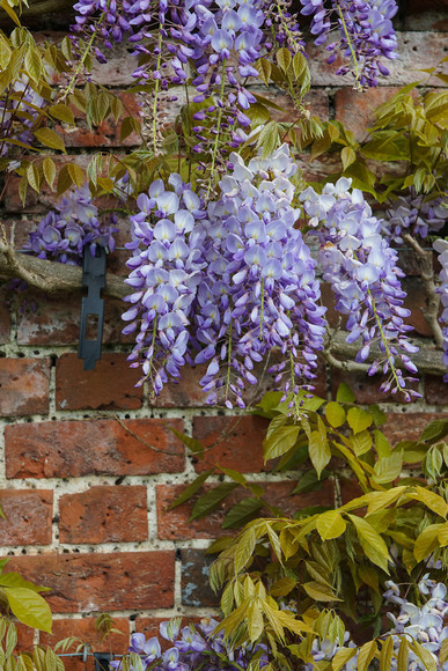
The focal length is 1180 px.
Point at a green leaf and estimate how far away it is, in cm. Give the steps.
Position in the image: (371, 542)
Opposite edges: (354, 515), (388, 572)
Span in pixels = sqrt((388 - 354)**2 + (572 - 515)**2) = 66 px
True span ~ 7.1 cm
Distance from the camera = focal length * true span / span in pixels = 1180 * 7.1 / 66 = 126.9 cm
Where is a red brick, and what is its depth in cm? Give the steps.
Position in the image: (92, 449)
Opposite edges: (6, 451), (182, 447)
Span in pixels = sqrt((182 - 6)**2 + (451 - 447)**2) = 176 px
True span ~ 22.2 cm
Distance from the camera = focal length * true span / span in pixels = 1180 * 22.2 / 176 = 148.8 cm
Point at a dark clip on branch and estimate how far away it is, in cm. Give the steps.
Position in the image: (92, 307)
Opposite edges: (89, 369), (97, 246)
Span in pixels = sqrt((97 - 89)**2 + (369 - 246)**2) = 123 px
True span ~ 15.2 cm
Distance from the camera = focal length * true span / span in pixels = 1180 * 15.2 / 123 = 145.8 cm
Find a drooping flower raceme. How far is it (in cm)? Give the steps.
Position in the image: (257, 281)
Opposite edges: (243, 406), (259, 159)
Span in pixels = sqrt((259 - 243)**2 + (406 - 159)**2) = 248 px
True span ~ 26.9 cm
Distance from the camera = focal length * true span / span in pixels = 1180 * 26.9 / 248 = 128.0 cm
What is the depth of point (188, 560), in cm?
146.9
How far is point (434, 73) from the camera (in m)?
1.55
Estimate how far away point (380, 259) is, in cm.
131.7
